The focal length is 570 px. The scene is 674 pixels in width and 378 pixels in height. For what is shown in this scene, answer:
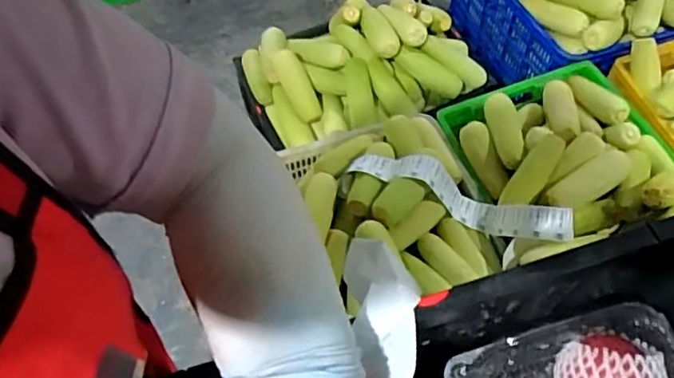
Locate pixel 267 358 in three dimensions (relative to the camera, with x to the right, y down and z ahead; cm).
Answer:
(-3.8, 9.1, 30.5)

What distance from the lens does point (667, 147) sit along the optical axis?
1.237 m

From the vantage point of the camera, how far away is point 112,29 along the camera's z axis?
281 millimetres

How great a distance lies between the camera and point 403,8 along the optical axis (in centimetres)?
147.8

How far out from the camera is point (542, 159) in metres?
1.179

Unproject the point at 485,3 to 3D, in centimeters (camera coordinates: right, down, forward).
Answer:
(43.6, -54.4, 166.2)

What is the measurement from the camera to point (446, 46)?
1440 mm

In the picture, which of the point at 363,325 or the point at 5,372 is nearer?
the point at 5,372

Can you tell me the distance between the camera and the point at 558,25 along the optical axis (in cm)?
143.7

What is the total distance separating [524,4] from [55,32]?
144.0 cm

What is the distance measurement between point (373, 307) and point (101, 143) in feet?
0.630

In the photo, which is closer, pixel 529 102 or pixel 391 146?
pixel 391 146

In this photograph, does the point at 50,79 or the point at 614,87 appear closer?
the point at 50,79

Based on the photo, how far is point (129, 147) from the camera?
296 millimetres

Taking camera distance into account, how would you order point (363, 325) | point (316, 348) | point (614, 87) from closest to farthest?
point (316, 348), point (363, 325), point (614, 87)

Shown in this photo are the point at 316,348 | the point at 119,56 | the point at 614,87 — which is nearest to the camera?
the point at 119,56

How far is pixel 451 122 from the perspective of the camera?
1.370m

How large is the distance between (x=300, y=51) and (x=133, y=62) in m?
1.217

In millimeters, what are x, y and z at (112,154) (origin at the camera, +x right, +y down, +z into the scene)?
(-113, -18, 286)

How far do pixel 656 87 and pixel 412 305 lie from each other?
1.232 meters

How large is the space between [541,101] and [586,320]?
1007 mm

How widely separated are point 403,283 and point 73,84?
0.233 meters

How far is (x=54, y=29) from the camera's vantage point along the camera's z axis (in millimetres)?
252
